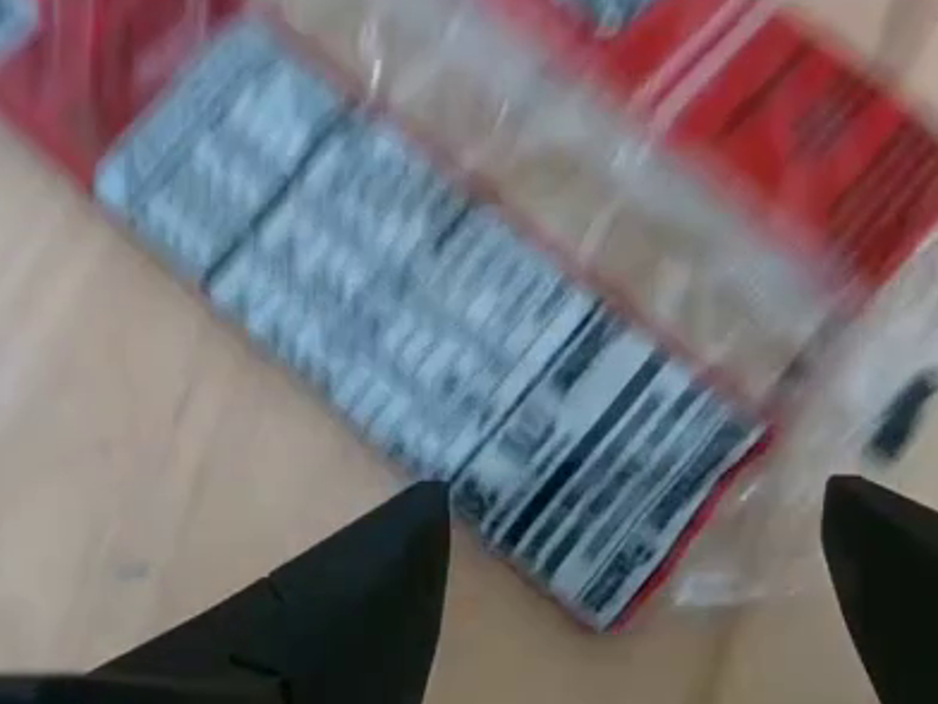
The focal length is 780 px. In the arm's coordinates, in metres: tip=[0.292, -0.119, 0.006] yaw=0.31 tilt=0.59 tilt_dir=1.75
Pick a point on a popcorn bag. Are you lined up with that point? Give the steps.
Popcorn bag: at (281, 99)
Spot straight below the gripper: (621, 523)
Gap right in the picture ≈ -0.056 m
Gap up in the picture ≈ 0.070 m
Picture right, in the arm's axes = (cos(yaw), sin(yaw)) = (cos(0.31), sin(0.31)) = (0.952, 0.305)
Picture up, in the arm's axes = (-sin(yaw), cos(yaw)) = (-0.305, 0.952)
Move = gap right × picture right + gap up × picture up = -0.056 × (0.952, 0.305) + 0.070 × (-0.305, 0.952) = (-0.075, 0.050) m
Target = tip + move = (0.292, -0.119) + (-0.075, 0.050) = (0.217, -0.069) m
Length of the move = √((-0.075)² + 0.050²) = 0.090 m
Lined up (within 0.02 m)? 0.090 ≥ 0.02, so no
